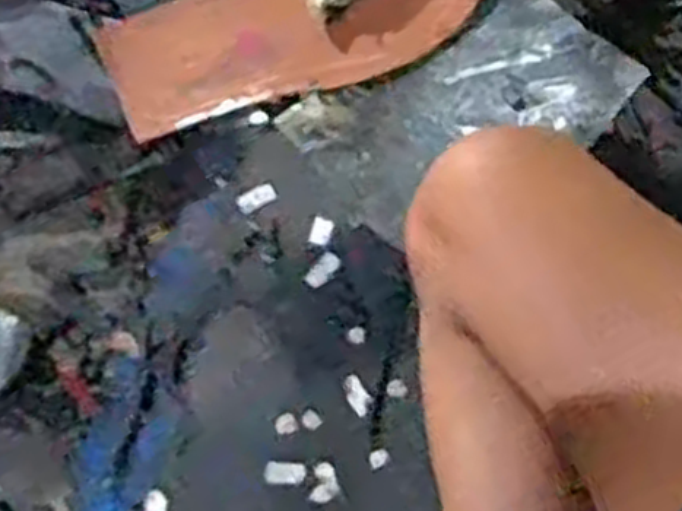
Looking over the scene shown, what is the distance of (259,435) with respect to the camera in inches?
28.29

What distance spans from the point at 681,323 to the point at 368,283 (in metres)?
0.276

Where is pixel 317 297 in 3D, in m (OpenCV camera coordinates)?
(-0.012, 0.026, 0.746)

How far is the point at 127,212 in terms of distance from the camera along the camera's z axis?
804 millimetres

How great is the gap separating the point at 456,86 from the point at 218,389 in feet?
0.808

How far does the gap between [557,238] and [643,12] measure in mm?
284

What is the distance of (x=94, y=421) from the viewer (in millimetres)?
757

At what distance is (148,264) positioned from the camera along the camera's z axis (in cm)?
79.1

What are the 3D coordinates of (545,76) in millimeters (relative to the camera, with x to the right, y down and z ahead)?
(123, -108, 645)

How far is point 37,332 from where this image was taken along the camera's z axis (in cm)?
78.5

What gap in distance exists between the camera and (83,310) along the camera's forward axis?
78.7 centimetres

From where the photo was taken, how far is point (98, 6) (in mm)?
803

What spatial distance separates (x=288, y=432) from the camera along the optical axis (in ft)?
2.347

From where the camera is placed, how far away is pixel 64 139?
0.811m

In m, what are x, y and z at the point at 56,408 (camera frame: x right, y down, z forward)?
(-0.172, 0.094, 0.763)

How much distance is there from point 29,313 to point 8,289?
0.024 m

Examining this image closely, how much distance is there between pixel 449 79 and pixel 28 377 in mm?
332

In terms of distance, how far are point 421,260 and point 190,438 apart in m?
0.236
